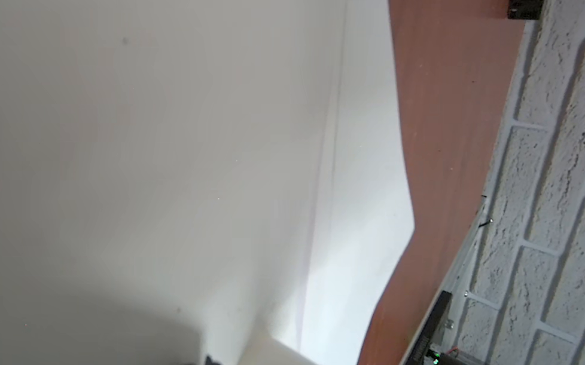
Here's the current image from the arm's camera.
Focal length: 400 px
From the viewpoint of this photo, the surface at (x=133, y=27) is 58 millimetres away.
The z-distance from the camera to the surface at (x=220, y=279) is 98 millimetres.
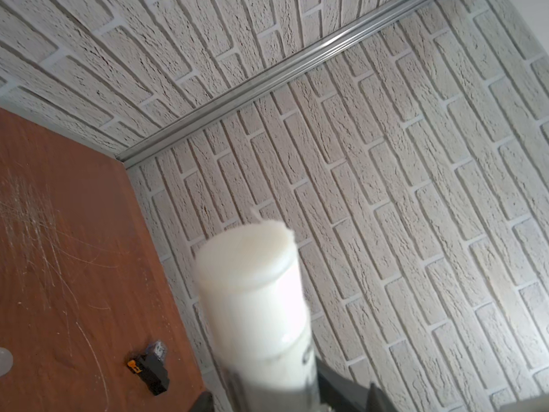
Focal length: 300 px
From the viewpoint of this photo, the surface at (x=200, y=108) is 746 millimetres away.
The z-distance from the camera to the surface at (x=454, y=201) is 620 millimetres.
